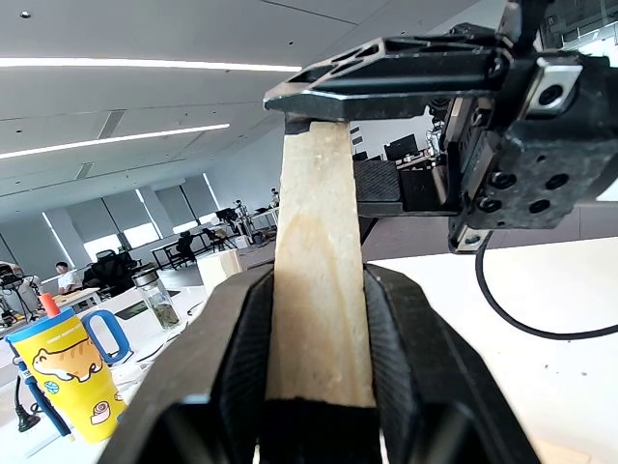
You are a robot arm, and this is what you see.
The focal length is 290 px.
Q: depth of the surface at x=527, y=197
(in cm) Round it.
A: 13
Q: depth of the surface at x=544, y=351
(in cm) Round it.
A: 31
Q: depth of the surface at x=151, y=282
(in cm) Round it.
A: 83
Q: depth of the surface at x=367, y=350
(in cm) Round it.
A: 8
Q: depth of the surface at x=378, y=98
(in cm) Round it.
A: 11
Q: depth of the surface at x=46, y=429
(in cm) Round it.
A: 51
